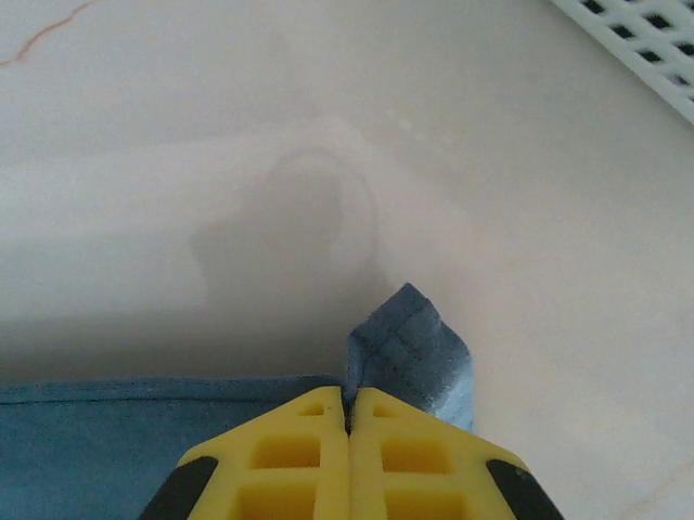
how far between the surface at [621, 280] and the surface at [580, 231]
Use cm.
2.4 cm.
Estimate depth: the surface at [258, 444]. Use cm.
6.8 cm.
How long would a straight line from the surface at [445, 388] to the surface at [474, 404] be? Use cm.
2.7 cm.
